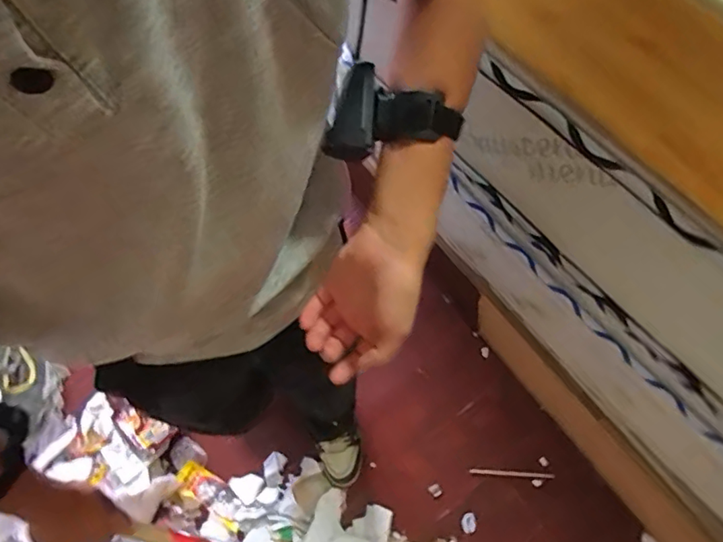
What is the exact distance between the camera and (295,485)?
1.24 m

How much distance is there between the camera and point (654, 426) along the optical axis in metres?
0.79

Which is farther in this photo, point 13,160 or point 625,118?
point 625,118

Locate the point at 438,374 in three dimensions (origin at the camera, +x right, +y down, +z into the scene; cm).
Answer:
(19.4, 26.2, 134.3)

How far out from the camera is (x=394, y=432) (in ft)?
4.27

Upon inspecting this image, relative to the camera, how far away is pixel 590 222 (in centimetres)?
64.0

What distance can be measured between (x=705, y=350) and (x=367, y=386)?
85.3 centimetres

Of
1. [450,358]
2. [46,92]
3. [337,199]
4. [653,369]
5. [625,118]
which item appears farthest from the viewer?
[450,358]

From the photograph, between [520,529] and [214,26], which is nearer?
[214,26]

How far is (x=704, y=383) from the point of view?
0.65 meters

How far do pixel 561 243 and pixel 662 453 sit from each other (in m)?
0.40

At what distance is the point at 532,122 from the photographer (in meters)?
0.61

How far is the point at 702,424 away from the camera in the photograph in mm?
692

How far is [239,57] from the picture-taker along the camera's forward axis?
24.6 centimetres

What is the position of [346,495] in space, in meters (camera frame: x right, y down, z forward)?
(-0.035, 0.514, 1.217)

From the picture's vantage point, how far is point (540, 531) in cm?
115.9

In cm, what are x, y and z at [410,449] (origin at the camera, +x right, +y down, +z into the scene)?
(11.8, 43.1, 128.5)

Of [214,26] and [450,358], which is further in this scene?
[450,358]

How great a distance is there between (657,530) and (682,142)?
0.94 meters

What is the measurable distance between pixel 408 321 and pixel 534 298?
47.8cm

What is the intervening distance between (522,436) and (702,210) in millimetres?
870

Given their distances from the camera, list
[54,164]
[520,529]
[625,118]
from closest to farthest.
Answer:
[54,164] < [625,118] < [520,529]
